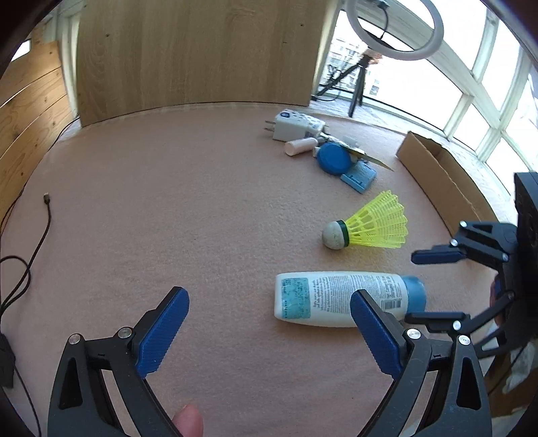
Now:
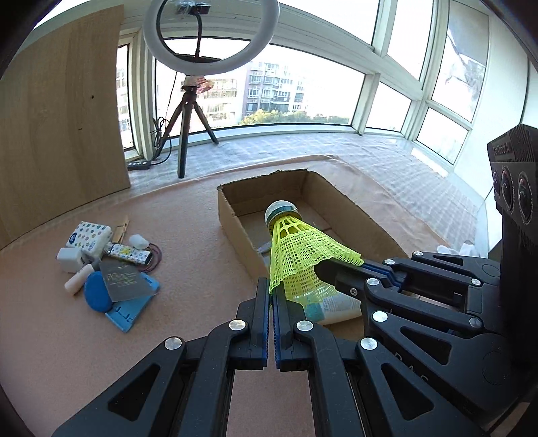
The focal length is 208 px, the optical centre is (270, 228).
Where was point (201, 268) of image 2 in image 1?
[395, 175]
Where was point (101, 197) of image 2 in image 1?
[281, 103]
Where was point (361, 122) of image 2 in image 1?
[451, 131]
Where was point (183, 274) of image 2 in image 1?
[386, 174]
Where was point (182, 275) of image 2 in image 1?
[385, 174]
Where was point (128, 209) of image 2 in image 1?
hidden
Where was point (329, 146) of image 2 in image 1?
hidden
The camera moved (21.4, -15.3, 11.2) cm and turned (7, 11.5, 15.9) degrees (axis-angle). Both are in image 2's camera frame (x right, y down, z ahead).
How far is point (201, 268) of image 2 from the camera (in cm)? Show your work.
In image 1: (395, 175)
Lens distortion: too large to triangulate
Depth ≈ 25.0 cm
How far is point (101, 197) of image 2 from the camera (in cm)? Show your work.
In image 1: (281, 103)
Lens distortion: too large to triangulate
Depth ≈ 31.6 cm
